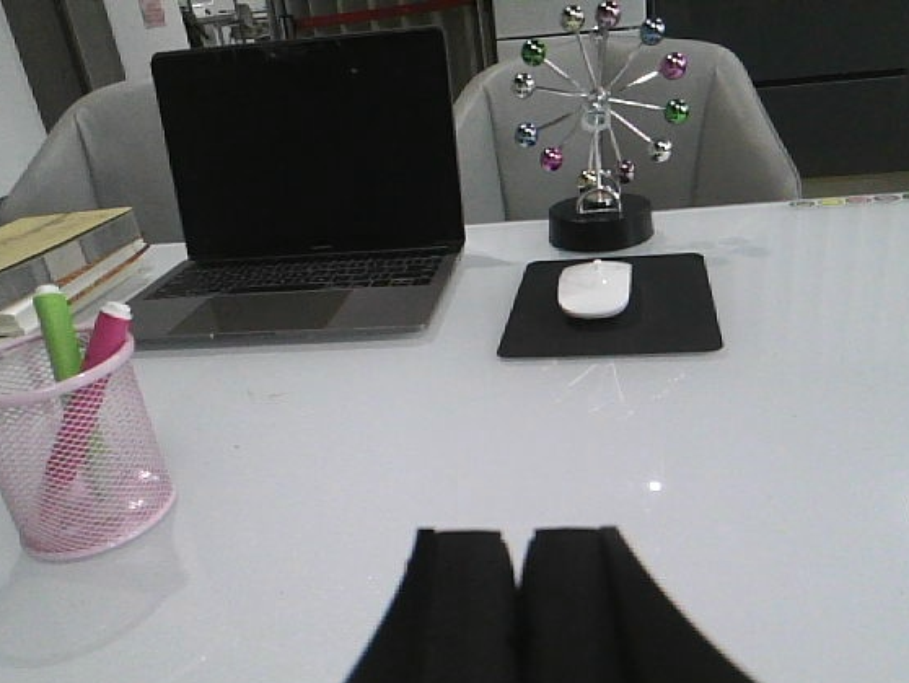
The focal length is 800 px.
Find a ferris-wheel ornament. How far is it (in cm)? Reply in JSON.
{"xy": [610, 219], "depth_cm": 77.2}
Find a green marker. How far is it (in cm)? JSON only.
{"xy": [51, 302], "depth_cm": 43.8}
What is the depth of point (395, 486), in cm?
45.6
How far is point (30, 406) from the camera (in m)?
0.387
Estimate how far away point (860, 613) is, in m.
0.339
